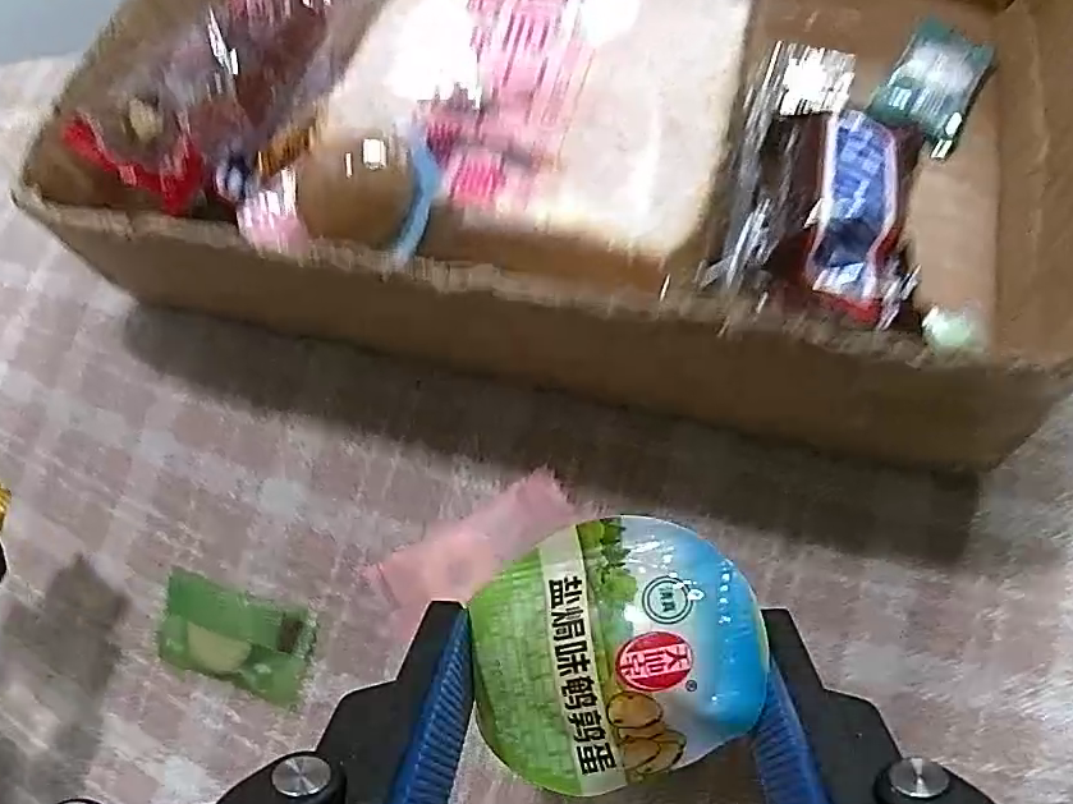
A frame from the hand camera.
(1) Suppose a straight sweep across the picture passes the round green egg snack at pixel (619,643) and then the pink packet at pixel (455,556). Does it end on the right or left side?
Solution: Left
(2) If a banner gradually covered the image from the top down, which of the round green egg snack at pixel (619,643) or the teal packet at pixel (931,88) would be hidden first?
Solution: The teal packet
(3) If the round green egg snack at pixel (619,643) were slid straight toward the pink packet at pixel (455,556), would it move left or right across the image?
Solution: Left
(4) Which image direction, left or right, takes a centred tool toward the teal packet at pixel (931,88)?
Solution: Right
